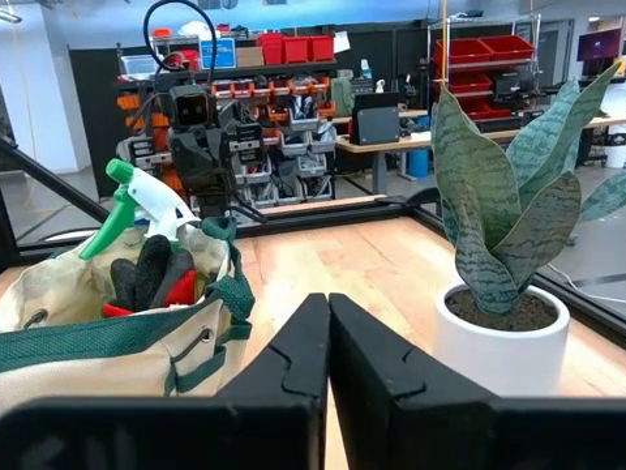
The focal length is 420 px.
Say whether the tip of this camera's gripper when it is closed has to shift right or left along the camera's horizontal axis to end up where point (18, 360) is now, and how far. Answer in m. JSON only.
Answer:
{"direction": "left", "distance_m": 0.145}

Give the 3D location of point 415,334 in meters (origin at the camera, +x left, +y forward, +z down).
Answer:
(-0.102, 0.432, 0.101)

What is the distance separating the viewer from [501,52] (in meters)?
4.576

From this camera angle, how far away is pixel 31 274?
274 millimetres

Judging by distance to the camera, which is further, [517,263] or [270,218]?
[270,218]

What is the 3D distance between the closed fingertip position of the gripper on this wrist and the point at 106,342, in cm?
14.0

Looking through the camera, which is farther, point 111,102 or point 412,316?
point 111,102

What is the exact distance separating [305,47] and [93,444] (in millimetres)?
2356

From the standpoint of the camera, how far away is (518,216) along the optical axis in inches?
10.93

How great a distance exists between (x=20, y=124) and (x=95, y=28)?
1423 mm

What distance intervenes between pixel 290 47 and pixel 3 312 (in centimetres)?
216.3

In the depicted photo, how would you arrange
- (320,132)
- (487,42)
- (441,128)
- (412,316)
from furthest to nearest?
(487,42) → (320,132) → (412,316) → (441,128)

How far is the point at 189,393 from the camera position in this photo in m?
0.230

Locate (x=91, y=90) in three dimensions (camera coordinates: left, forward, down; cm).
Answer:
(210.9, 384.6, -137.3)

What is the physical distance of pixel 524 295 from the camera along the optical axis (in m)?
0.344

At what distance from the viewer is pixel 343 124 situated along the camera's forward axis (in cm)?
265.7

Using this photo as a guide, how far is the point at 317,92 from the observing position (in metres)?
2.219

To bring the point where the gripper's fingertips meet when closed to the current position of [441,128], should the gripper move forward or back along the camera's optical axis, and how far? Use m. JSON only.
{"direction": "forward", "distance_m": 0.150}

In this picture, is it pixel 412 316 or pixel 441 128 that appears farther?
pixel 412 316

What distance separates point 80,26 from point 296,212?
15.740 ft

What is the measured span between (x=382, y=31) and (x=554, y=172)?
4760 mm

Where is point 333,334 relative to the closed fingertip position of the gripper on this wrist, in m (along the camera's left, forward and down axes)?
(-0.002, -0.024, 0.001)

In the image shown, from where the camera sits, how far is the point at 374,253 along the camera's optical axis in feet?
2.104

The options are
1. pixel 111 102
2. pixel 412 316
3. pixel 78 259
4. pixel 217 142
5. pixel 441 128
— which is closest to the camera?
pixel 441 128

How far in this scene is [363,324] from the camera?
8.5cm

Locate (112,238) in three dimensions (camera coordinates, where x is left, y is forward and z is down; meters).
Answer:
(0.144, 0.292, 0.002)

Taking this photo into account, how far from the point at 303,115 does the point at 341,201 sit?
57.60 inches
